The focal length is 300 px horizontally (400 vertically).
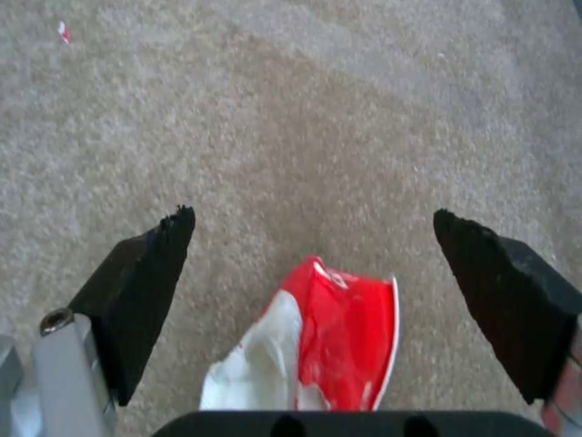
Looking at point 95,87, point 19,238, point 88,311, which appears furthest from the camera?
point 95,87

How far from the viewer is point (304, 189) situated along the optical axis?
21.9cm

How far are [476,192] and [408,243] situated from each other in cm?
9.0

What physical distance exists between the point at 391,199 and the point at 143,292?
0.642 feet

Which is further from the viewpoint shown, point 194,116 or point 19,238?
point 194,116

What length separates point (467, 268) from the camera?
106 mm

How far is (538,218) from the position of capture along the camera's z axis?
0.873ft

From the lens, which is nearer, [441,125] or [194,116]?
[194,116]

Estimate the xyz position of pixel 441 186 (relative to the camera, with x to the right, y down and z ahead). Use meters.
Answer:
(0.129, -0.021, 0.253)

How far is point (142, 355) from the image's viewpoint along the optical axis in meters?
0.080

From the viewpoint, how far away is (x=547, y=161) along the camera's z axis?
0.300 m

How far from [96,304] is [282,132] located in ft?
0.596

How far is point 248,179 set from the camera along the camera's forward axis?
0.689 ft

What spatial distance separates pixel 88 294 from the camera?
7.2cm

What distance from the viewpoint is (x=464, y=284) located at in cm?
10.8

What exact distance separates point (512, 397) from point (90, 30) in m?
0.365

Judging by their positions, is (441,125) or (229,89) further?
(441,125)

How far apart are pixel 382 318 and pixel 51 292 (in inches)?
7.02

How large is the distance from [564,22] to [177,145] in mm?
556

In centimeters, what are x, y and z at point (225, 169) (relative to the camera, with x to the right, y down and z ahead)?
(-4.7, -2.6, 20.8)

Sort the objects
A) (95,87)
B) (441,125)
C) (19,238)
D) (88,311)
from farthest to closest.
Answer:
(441,125) → (95,87) → (19,238) → (88,311)

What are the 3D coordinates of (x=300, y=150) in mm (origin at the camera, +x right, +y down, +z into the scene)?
(6, -40, 230)

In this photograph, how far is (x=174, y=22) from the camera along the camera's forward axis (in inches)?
9.86
